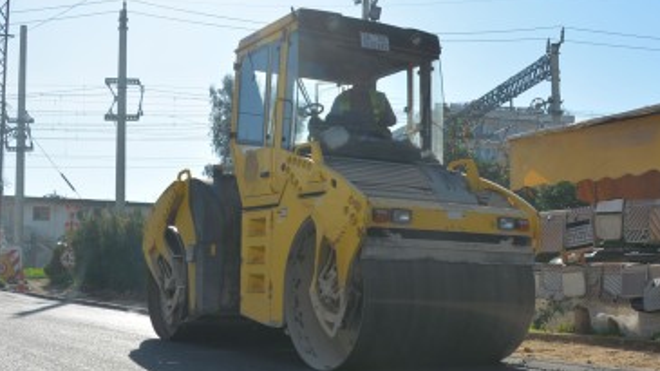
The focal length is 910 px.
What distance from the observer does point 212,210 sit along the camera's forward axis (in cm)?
875

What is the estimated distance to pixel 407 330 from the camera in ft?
21.2

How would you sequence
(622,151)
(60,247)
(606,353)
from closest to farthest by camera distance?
(606,353)
(622,151)
(60,247)

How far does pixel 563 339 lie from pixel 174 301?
4.52 meters

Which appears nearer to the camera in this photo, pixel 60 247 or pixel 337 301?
pixel 337 301

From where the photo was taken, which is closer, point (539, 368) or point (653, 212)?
point (539, 368)

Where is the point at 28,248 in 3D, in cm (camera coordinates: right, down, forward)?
(-1928, 404, 5735)

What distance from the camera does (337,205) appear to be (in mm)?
6525

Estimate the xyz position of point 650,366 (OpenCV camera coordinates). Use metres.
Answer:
(2.82, 1.60, 7.99)

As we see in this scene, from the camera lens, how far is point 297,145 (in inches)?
299

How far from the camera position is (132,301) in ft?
67.8

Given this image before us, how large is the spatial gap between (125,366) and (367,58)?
3432 mm

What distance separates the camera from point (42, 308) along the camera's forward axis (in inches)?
649

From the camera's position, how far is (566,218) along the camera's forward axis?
493 inches

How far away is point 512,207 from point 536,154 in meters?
5.48

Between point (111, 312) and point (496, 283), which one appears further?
point (111, 312)

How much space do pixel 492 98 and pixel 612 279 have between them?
3710 centimetres

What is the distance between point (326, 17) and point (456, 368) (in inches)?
125

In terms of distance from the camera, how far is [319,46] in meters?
7.96

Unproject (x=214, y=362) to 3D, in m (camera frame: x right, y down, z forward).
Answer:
(-1.00, 1.53, 7.78)

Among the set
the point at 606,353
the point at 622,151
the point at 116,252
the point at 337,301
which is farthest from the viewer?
the point at 116,252

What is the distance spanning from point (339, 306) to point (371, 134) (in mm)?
1857

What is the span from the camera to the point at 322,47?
797 centimetres
